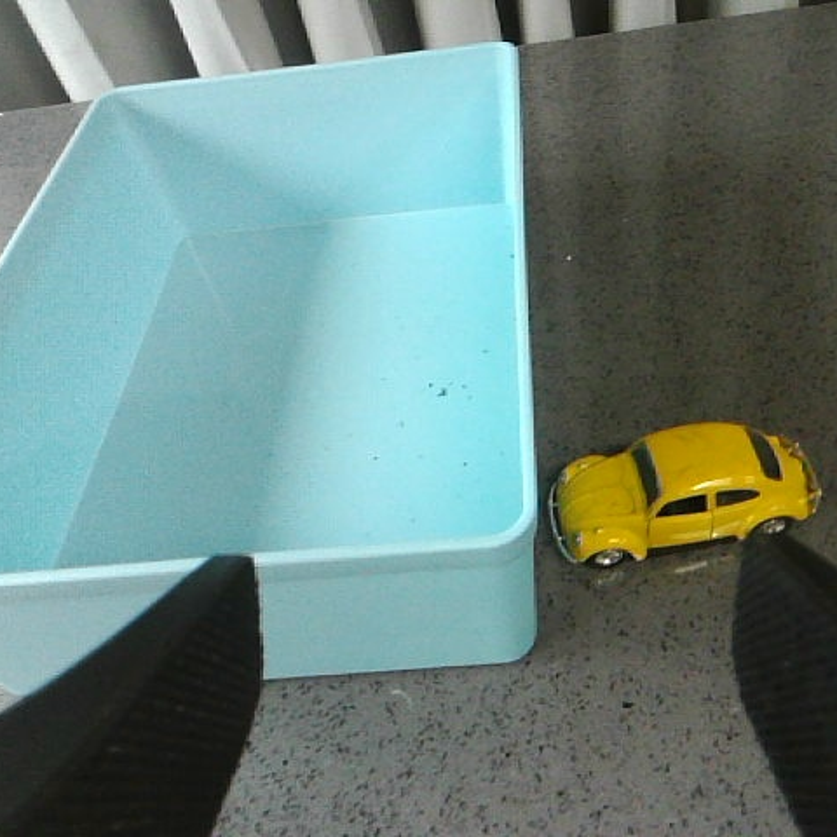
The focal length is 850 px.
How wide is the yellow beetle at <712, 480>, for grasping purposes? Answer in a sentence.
A grasp on the yellow beetle at <712, 480> requires a jaw opening of about 0.047 meters.
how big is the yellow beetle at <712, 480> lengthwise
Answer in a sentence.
The length of the yellow beetle at <712, 480> is about 0.113 meters.
